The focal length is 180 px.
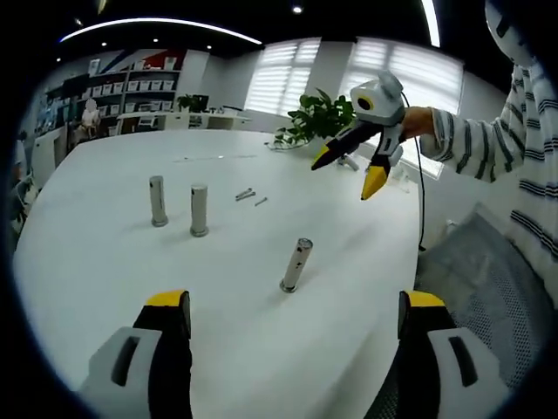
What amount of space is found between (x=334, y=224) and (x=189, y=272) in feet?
0.849

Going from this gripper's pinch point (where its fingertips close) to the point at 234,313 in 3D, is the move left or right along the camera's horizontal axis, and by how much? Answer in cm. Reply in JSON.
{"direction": "left", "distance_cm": 5.4}

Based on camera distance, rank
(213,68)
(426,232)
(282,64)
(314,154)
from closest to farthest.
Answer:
(314,154) < (426,232) < (282,64) < (213,68)

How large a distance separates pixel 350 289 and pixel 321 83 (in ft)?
10.332

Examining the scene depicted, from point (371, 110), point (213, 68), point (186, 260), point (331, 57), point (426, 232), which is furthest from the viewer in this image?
point (213, 68)

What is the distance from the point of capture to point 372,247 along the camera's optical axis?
0.994ft

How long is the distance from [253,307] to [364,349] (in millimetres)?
118

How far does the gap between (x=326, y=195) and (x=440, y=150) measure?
0.295m

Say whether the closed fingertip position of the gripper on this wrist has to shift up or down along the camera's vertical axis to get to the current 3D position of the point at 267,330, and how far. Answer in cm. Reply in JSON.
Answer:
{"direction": "down", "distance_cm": 4.4}

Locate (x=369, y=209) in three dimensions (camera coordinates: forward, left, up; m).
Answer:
(0.464, -0.208, 0.009)

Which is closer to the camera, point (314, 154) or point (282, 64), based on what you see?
point (314, 154)

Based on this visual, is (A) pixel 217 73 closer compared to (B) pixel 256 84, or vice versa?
(B) pixel 256 84

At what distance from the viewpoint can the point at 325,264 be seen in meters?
0.238

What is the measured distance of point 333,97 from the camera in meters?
2.376

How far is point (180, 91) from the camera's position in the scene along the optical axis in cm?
337.5

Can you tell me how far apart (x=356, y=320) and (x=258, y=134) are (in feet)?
3.998

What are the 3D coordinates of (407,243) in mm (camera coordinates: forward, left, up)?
(354, -261, -69)

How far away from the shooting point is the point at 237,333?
12.7 cm

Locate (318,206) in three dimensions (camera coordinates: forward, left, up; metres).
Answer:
(0.390, -0.058, 0.014)

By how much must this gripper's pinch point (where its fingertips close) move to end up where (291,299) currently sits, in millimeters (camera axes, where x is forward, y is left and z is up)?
(60, 3, -30)

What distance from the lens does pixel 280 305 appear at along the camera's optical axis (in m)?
0.166

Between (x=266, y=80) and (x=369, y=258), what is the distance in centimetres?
417.1

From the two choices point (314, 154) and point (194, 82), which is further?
point (194, 82)

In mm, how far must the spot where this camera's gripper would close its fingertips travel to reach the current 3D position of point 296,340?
57

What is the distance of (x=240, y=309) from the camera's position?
149 millimetres

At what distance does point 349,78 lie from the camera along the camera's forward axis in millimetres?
2133

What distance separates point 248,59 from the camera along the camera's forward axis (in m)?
3.391
